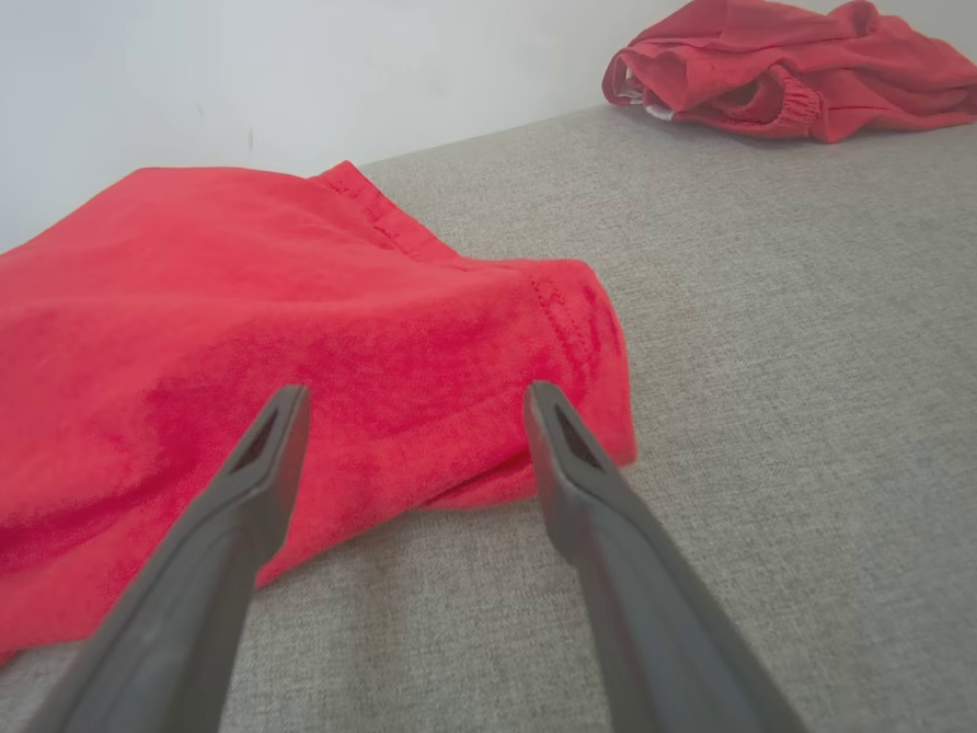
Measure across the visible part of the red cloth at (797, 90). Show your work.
True size ≈ 5.9 cm
Opposite edges: (792, 137), (806, 9)
Apparent size = √((806 - 792)² + (137 - 9)²) = 129 px
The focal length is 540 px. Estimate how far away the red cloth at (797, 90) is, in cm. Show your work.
Depth = focal length · true size / apparent size = 540 · 5.9 / 129 = 24.7 cm
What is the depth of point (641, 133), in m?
0.309
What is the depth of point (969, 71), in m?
0.250
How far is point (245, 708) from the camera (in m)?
0.127
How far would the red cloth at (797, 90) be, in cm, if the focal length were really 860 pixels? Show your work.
Depth = focal length · true size / apparent size = 860 · 5.9 / 129 = 39.3 cm
